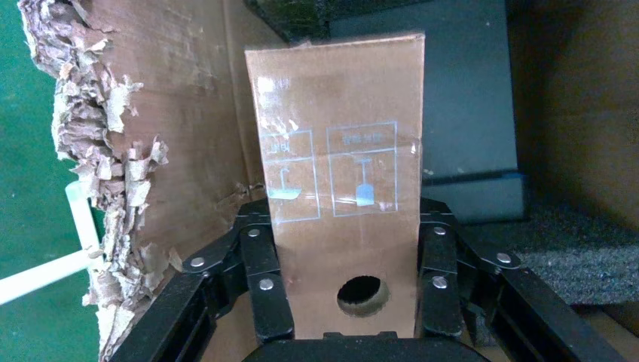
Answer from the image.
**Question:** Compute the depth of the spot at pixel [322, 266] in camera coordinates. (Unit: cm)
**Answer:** 13 centimeters

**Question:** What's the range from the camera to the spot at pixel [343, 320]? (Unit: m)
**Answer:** 0.14 meters

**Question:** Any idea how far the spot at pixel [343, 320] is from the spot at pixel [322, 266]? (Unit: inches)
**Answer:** 1 inch

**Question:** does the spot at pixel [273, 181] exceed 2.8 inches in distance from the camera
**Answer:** Yes

